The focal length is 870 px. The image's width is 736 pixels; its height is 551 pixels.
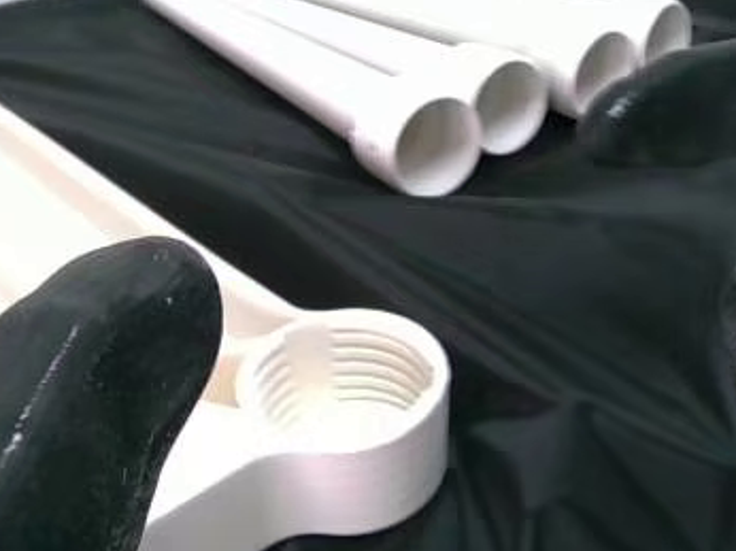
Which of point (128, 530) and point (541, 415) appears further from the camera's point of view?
point (541, 415)

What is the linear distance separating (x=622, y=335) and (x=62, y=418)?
255 millimetres

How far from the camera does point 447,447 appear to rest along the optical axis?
0.880 ft

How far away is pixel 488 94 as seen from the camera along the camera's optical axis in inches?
15.58

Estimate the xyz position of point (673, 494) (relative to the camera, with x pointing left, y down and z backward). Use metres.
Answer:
(-0.089, 0.063, -0.252)

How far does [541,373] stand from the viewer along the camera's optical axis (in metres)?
0.285

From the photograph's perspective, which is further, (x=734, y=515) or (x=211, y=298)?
(x=734, y=515)

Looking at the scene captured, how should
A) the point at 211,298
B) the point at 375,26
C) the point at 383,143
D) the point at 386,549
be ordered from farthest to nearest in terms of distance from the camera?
the point at 375,26 → the point at 383,143 → the point at 386,549 → the point at 211,298

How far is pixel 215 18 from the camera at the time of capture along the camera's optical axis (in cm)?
54.2

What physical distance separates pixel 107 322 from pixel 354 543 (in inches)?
7.38

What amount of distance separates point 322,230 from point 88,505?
291 mm

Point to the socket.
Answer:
(341, 386)

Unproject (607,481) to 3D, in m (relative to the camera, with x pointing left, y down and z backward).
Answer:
(-0.070, 0.060, -0.254)

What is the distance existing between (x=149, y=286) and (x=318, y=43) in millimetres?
414

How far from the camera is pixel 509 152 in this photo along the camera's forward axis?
1.298ft

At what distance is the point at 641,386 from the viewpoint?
0.912 feet

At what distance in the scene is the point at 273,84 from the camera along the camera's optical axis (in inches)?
18.30

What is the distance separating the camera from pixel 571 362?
28.8 centimetres
